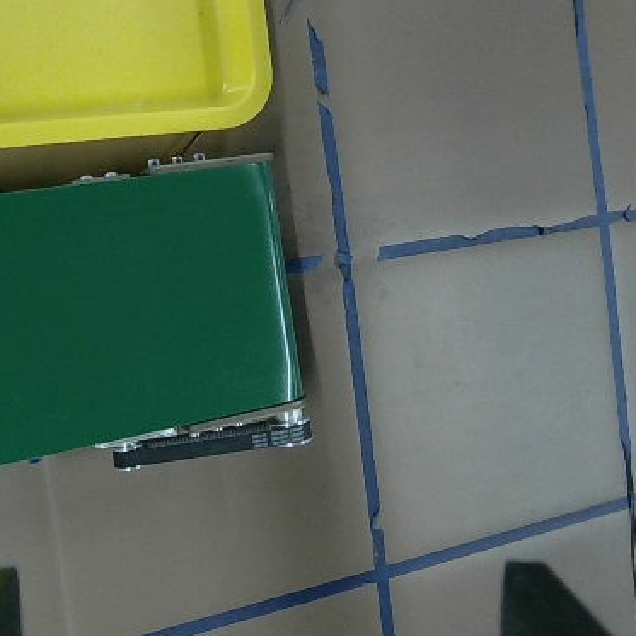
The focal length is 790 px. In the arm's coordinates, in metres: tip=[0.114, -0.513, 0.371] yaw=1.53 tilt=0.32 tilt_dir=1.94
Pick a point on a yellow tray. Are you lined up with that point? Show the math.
Yellow tray: at (26, 16)
Where the gripper would land: (67, 417)
Offset right in the picture: about -0.017 m
Offset up in the picture: about 0.251 m
Picture right, in the arm's axes = (cos(yaw), sin(yaw)) = (cos(1.53), sin(1.53)) = (0.041, 0.999)
Picture up, in the arm's axes = (-sin(yaw), cos(yaw)) = (-0.999, 0.041)
Move = offset right * picture right + offset up * picture up = -0.017 * (0.041, 0.999) + 0.251 * (-0.999, 0.041) = (-0.251, -0.007) m
New position = tip + move = (0.114, -0.513) + (-0.251, -0.007) = (-0.137, -0.520) m
Distance to move = sqrt((-0.251)^2 + (-0.007)^2) = 0.251 m
Lined up (within 0.02 m)? 0.251 >= 0.02, so no
